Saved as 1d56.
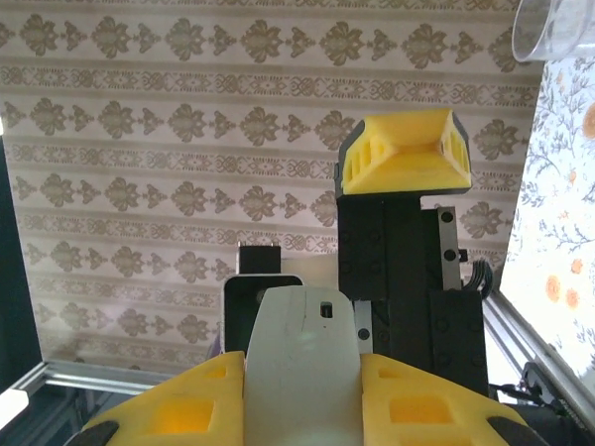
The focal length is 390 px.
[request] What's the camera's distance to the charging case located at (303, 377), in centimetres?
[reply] Roughly 8.0 centimeters.
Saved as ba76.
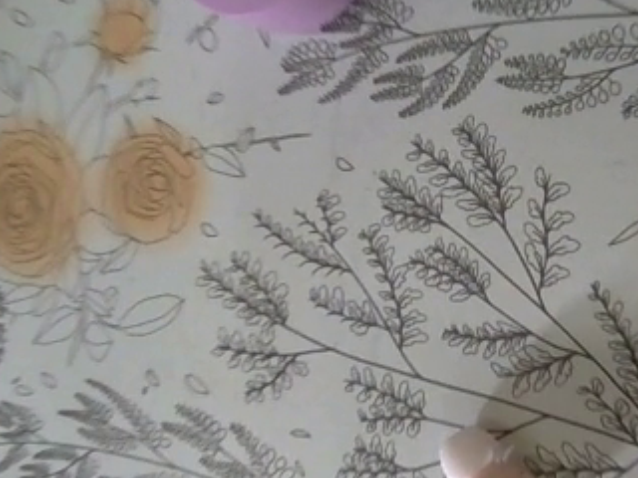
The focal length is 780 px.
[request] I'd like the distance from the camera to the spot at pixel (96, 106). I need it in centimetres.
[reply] Roughly 19.7 centimeters.
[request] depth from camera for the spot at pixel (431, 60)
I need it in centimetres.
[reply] Roughly 15.5 centimeters.
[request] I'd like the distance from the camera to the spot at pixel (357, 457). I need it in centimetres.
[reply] Roughly 16.7 centimeters.
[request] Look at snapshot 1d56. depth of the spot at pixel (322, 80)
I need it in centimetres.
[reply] Roughly 66.3 centimeters.
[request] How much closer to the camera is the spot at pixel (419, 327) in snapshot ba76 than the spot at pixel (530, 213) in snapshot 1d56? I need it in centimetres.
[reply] 39.4 centimeters.
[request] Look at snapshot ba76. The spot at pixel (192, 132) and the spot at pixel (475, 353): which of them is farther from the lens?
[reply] The spot at pixel (192, 132).
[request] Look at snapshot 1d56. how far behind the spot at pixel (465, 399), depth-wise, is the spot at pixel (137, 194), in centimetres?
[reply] Roughly 68.8 centimeters.
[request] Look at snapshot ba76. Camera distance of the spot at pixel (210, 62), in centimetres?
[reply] Roughly 18.1 centimeters.
